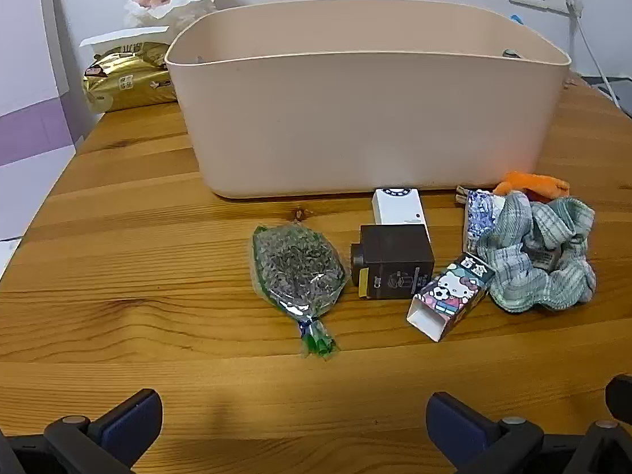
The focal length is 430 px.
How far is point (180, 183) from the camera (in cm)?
35.3
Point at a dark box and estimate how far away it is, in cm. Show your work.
Location: (391, 257)
Edges: (351, 261), (433, 261)
Apparent size = 433 − 351 = 82 px
Real size ≈ 4.6 cm
Depth = focal length × real size ÷ apparent size = 430 × 4.6 ÷ 82 = 24.1 cm
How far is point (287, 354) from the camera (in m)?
0.232
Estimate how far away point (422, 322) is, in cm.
22.8
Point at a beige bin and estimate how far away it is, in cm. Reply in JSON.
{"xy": [318, 95], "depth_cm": 24.2}
